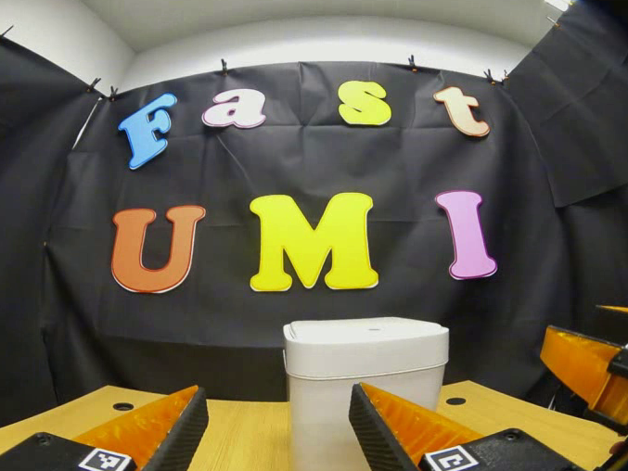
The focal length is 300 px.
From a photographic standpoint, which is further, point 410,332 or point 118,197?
point 118,197

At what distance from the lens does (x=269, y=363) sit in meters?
0.655

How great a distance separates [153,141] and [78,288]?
0.598 m

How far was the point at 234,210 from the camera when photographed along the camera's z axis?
2.578ft

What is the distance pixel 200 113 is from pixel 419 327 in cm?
97.9

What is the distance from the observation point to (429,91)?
95.0 cm

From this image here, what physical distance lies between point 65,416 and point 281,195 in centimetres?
83.4

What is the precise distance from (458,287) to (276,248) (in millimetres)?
518

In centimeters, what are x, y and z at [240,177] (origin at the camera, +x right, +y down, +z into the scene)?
(-20.7, -19.4, 82.4)

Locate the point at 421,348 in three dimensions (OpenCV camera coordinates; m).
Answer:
(0.115, 0.128, 0.273)

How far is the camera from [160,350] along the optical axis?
630mm

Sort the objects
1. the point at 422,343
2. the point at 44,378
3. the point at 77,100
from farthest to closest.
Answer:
the point at 77,100, the point at 44,378, the point at 422,343

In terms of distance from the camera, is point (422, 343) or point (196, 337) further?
point (196, 337)

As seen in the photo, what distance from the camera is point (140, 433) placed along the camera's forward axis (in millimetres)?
75

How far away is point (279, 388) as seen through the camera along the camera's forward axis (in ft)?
2.099

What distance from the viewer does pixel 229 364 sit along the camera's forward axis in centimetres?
64.1

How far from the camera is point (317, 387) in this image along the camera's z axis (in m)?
0.254

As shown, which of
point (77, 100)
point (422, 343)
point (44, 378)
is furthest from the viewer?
point (77, 100)

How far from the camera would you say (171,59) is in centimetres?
104.9

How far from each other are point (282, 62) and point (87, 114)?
822 mm

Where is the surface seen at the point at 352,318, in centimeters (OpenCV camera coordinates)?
(10.3, 23.7, 72.3)

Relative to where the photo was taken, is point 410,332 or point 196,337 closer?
point 410,332

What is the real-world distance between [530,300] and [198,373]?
961 millimetres
